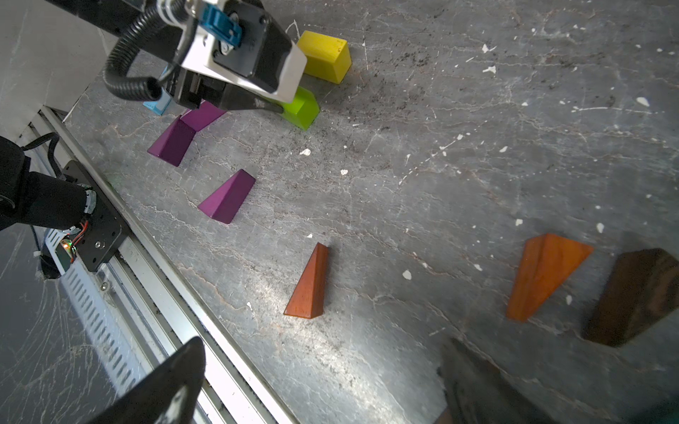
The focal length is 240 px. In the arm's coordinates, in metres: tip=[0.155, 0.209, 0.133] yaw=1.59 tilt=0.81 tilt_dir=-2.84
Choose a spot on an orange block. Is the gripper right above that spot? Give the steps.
Orange block: pixel (555, 255)
Going straight down, the gripper lands at: (368, 319)
Error right in the image ≈ 0.129 m
Error up in the image ≈ 0.044 m
Image right, in the arm's axes = (cos(yaw), sin(yaw)) = (cos(1.59), sin(1.59)) = (-0.019, 1.000)
Image up, in the arm's axes = (-sin(yaw), cos(yaw)) = (-1.000, -0.019)
Move = error right × image right + error up × image up = 0.129 × (-0.019, 1.000) + 0.044 × (-1.000, -0.019) = (-0.046, 0.128) m
New position = tip + move = (0.155, 0.209) + (-0.046, 0.128) = (0.109, 0.337) m
Distance to move = √((-0.046)² + 0.128²) = 0.136 m
Lined up (within 0.02 m)? 0.136 ≥ 0.02, so no
